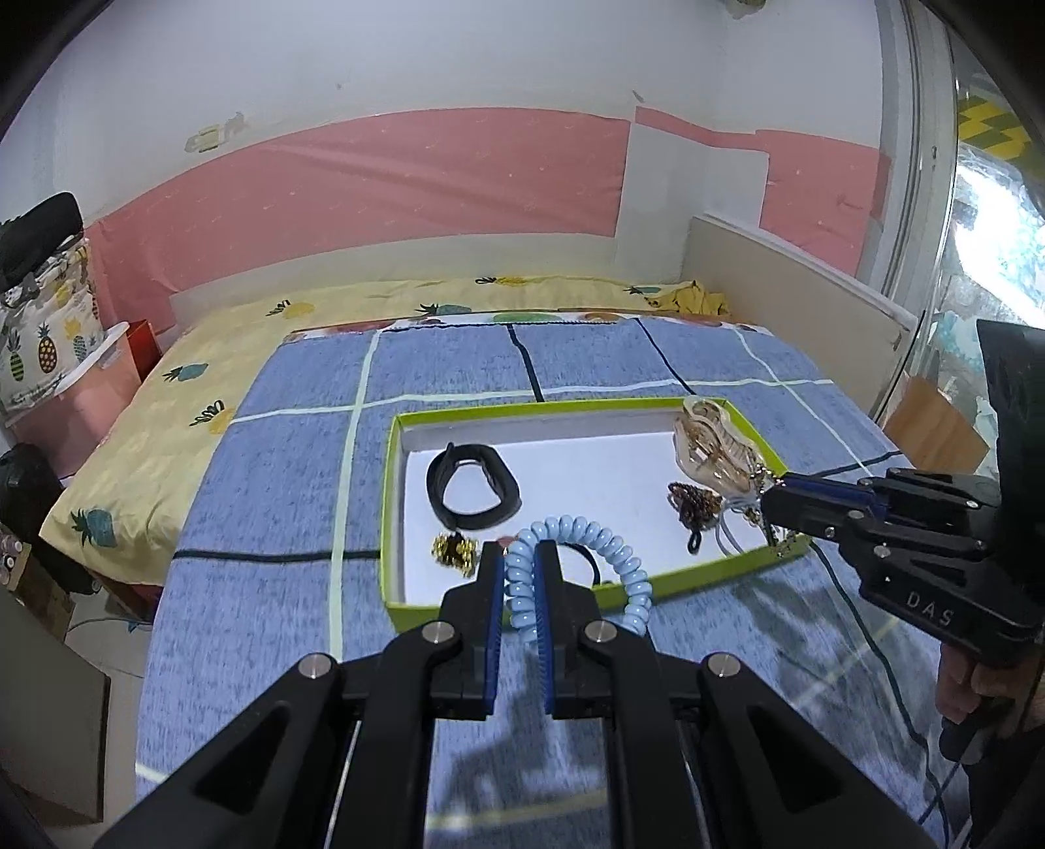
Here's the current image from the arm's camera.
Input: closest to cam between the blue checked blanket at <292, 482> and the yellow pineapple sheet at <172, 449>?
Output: blue checked blanket
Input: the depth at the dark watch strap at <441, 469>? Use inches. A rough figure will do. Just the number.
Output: 10
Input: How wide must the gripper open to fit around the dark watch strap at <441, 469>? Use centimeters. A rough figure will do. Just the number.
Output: 5
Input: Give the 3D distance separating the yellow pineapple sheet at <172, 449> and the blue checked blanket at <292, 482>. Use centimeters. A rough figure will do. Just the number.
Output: 68
